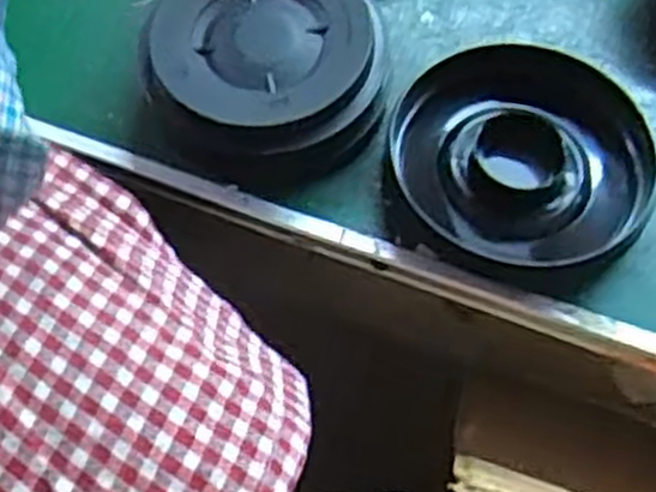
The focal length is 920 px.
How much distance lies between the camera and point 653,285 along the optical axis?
439 millimetres

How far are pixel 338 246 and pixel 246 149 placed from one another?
0.210 feet

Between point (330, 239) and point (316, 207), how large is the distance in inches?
0.79

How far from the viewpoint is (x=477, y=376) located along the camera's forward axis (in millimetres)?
590

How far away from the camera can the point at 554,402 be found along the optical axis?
1.916 feet

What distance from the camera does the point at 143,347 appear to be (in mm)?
334

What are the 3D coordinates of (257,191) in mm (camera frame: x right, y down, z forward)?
(-36, -28, 457)

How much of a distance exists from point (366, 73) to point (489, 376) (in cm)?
23.4

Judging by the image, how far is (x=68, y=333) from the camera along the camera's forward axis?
32.7 cm

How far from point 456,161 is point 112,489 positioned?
22.9cm

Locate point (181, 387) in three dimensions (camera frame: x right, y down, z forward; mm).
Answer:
(-52, 48, 330)

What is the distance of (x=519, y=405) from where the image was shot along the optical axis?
1.958 ft

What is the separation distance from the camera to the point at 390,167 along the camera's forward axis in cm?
44.7

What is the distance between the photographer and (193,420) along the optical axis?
1.074ft

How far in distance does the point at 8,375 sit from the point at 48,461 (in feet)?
0.106

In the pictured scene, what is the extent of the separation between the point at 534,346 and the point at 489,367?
0.037 meters

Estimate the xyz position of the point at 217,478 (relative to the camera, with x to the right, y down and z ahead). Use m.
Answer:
(-0.038, 0.076, 0.323)

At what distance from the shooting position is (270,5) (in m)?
0.455
